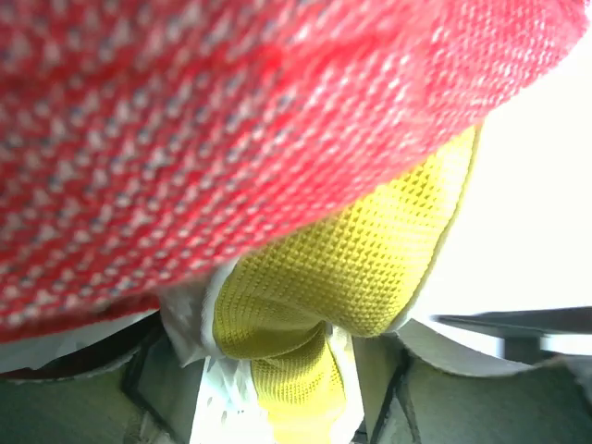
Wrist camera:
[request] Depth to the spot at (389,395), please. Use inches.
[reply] Approximately 3.5 in
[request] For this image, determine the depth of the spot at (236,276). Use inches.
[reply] Approximately 2.8 in
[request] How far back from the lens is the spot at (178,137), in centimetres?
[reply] Approximately 5.1 cm
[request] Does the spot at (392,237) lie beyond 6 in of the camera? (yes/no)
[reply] No
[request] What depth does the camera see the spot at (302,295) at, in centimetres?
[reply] Approximately 7.3 cm
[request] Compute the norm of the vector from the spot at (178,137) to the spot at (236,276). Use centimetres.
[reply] Approximately 3.1 cm
